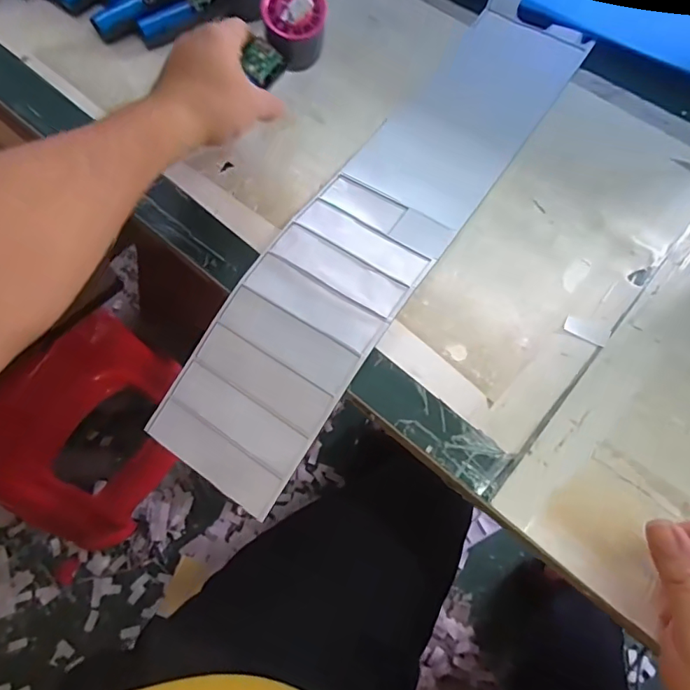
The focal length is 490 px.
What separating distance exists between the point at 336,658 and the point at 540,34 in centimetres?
73.5

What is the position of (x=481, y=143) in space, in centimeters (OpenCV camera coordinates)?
(13.5, -19.8, 48.4)

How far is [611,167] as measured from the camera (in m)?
0.47

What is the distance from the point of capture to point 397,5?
57.6cm

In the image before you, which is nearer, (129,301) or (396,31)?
(396,31)

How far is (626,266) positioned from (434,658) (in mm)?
813

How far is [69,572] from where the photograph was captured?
3.184 ft

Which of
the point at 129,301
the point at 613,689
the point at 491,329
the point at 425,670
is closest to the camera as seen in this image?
the point at 491,329

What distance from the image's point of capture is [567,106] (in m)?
0.50

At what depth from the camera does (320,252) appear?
0.42 m

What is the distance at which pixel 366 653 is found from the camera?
557 mm

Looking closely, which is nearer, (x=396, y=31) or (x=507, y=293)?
(x=507, y=293)

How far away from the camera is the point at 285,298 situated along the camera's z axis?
1.330 ft

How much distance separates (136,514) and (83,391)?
1.332ft

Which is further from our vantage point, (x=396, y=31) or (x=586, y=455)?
(x=396, y=31)

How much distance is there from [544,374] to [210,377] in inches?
10.53

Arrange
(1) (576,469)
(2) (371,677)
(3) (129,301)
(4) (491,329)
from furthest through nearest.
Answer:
(3) (129,301) > (2) (371,677) > (4) (491,329) > (1) (576,469)

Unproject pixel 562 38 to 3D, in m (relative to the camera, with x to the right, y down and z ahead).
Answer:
(0.242, -0.340, 0.543)

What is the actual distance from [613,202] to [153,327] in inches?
31.81

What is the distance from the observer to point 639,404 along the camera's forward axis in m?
0.38

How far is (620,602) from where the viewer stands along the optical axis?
1.034 feet

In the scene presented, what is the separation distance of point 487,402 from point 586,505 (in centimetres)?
9.7

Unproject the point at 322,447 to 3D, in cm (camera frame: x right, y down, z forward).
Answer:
(-4.8, 22.5, 108.4)
